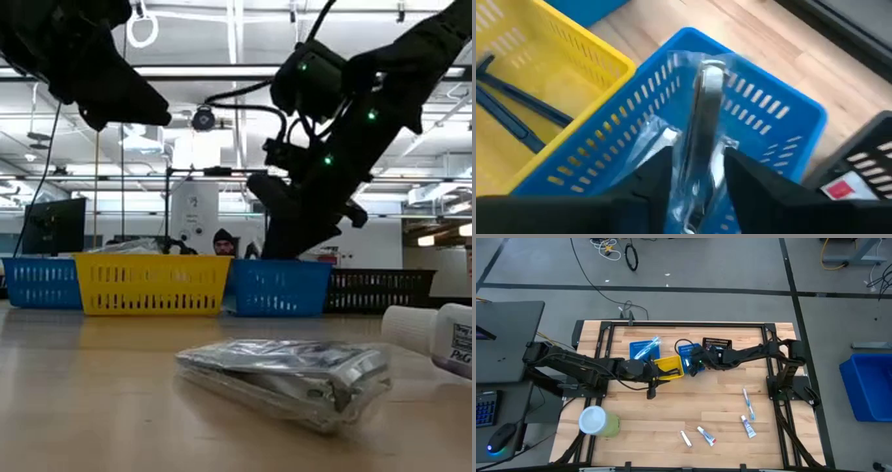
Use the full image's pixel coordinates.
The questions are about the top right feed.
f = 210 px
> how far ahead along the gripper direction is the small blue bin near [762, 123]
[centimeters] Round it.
Roughly 6 centimeters.
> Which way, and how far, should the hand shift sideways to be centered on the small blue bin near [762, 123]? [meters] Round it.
Should be 0.05 meters right.
